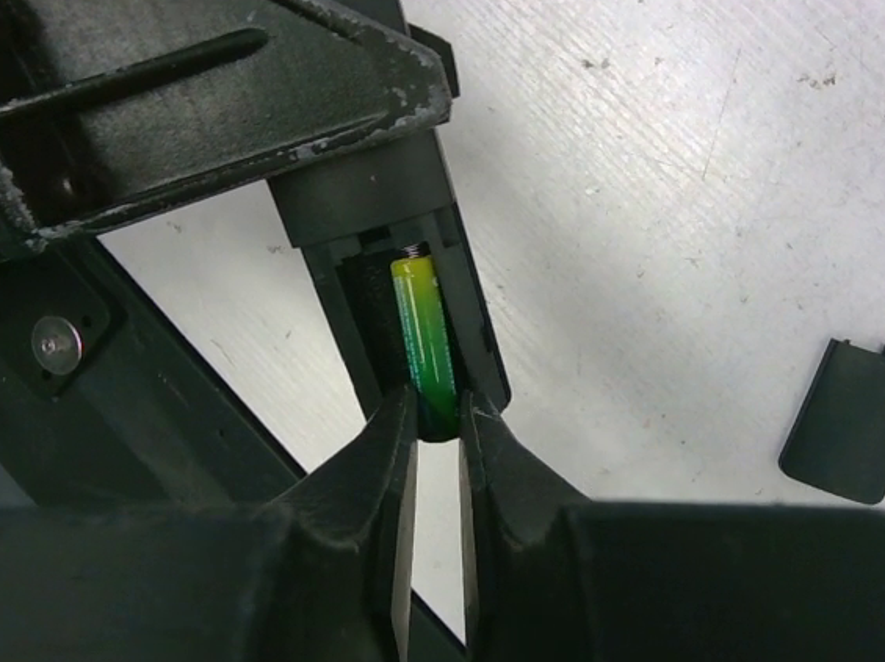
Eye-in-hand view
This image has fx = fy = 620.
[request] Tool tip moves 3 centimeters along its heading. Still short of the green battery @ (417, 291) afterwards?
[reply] No.
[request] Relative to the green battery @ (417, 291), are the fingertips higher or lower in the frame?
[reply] Lower.
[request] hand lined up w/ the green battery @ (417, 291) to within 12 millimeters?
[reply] No.
